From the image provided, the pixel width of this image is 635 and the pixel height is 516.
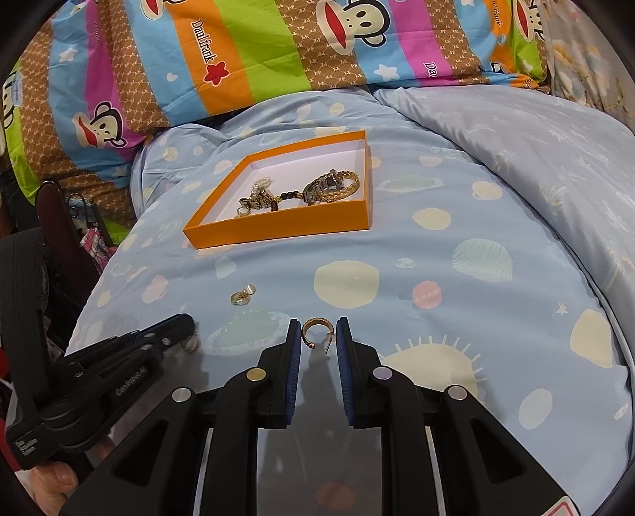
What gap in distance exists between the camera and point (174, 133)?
0.544 m

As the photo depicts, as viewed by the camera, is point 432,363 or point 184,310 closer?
point 432,363

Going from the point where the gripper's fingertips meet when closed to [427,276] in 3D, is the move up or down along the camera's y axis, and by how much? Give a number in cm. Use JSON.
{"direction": "up", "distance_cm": 3.0}

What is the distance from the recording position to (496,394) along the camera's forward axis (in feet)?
0.306

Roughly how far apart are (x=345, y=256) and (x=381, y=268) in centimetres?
3.0

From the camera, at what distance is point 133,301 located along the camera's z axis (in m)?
0.241

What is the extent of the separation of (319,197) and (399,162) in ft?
0.392

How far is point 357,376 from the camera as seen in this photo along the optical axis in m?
0.080

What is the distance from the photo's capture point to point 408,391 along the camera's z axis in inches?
2.69

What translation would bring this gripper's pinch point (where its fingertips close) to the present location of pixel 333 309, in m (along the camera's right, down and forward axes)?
(0.009, -0.008, 0.036)

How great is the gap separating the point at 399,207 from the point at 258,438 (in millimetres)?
219

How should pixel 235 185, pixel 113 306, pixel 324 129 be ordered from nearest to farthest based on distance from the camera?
pixel 113 306 → pixel 235 185 → pixel 324 129

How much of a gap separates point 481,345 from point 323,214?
0.158m

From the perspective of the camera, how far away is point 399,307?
0.497 feet

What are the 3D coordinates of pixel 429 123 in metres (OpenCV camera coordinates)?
(0.183, -0.239, 0.329)

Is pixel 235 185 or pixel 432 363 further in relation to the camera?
pixel 235 185

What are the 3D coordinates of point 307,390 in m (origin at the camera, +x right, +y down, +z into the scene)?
(-0.007, 0.072, 0.131)

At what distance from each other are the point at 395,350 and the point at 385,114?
475mm

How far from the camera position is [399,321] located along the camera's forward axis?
5.73 inches

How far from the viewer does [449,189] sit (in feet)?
0.723

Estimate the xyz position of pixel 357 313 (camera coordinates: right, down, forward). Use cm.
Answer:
(2.5, 3.0, 15.8)

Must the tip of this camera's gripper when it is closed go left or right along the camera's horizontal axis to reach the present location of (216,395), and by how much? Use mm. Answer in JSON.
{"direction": "left", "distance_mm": 34}

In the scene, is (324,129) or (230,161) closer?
(324,129)

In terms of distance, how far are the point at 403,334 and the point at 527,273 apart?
106 millimetres

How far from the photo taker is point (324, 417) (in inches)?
4.62

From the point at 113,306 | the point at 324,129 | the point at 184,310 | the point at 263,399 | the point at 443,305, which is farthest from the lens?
the point at 324,129

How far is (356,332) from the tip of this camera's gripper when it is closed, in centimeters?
3.1
